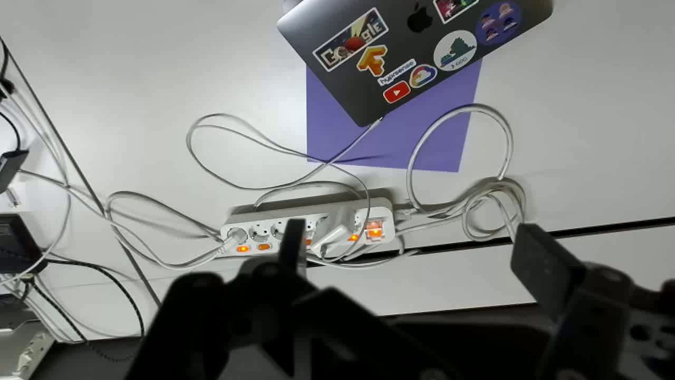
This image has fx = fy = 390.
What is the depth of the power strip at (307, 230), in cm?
70.0
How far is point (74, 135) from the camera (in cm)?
67.8
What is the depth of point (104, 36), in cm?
58.7
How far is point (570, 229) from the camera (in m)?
0.693
